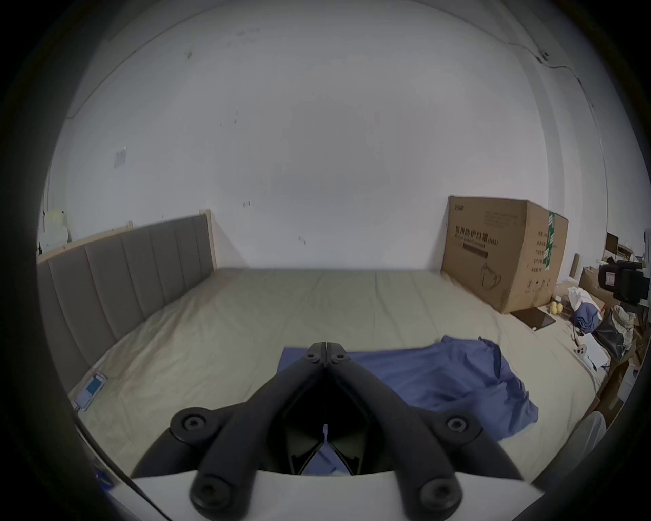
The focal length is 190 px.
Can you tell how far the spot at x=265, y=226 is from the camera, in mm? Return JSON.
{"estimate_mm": 1090}
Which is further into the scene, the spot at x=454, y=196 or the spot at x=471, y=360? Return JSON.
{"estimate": "spot at x=454, y=196"}
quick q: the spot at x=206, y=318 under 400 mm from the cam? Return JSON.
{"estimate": false}
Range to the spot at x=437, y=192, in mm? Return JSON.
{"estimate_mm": 1027}
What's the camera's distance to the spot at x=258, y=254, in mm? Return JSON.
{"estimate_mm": 1139}
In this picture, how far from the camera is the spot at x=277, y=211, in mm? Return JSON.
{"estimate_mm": 1065}
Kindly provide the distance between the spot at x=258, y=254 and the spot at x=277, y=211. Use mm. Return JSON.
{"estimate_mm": 288}
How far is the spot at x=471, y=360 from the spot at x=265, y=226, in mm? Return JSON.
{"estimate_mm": 1138}
